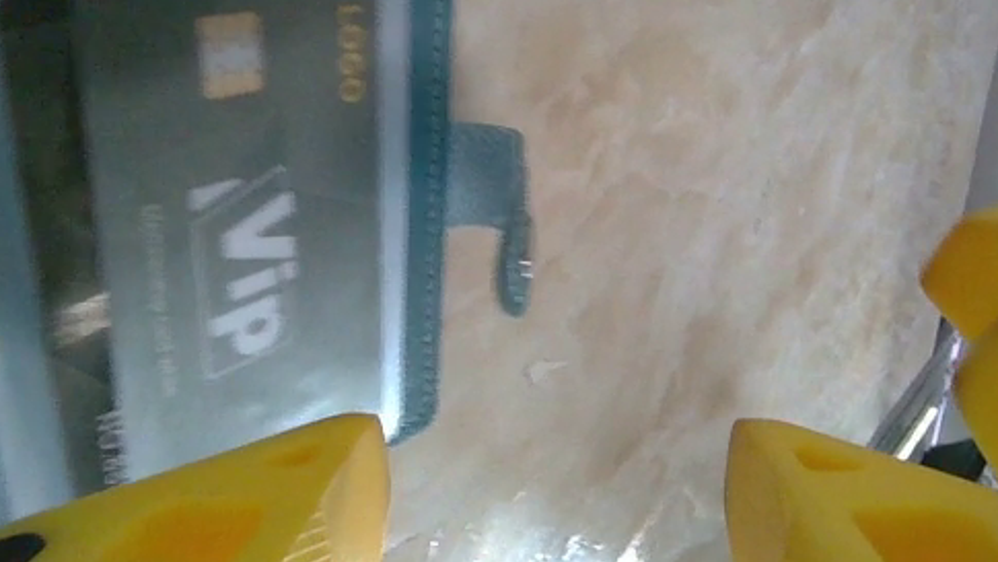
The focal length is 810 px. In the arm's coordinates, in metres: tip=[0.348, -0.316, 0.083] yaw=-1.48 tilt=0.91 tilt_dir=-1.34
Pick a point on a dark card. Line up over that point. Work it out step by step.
Dark card: at (212, 194)
Going straight down, the gripper lands at: (280, 306)
Offset right in the image: about -0.009 m
Offset up in the image: about 0.022 m
Image right, in the arm's axes = (cos(yaw), sin(yaw)) = (cos(-1.48), sin(-1.48)) = (0.091, -0.996)
Image up, in the arm's axes = (-sin(yaw), cos(yaw)) = (0.996, 0.091)
Move = offset right * image right + offset up * image up = -0.009 * (0.091, -0.996) + 0.022 * (0.996, 0.091) = (0.021, 0.011) m
Goal = tip + move = (0.348, -0.316) + (0.021, 0.011) = (0.369, -0.305) m
Length of the move = sqrt(0.021^2 + 0.011^2) = 0.024 m
Lined up to begin with (within 0.02 m)? 0.024 >= 0.02, so no
